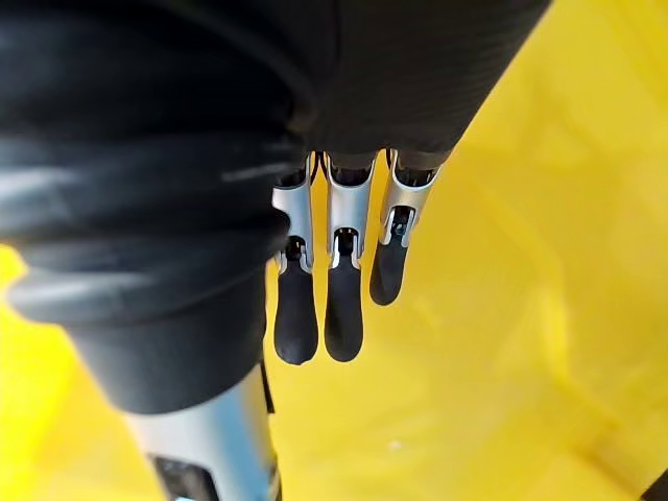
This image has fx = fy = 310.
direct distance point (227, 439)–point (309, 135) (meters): 0.07
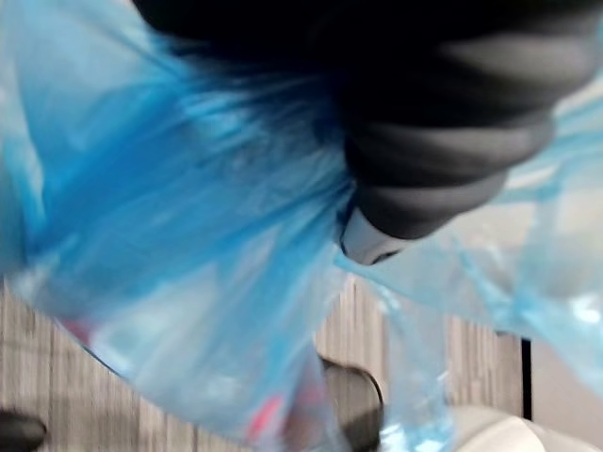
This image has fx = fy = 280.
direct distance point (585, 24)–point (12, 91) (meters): 0.15
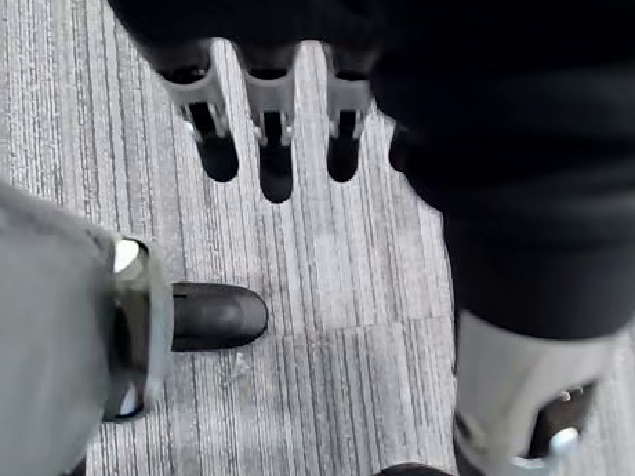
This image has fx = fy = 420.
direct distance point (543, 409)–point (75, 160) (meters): 0.46
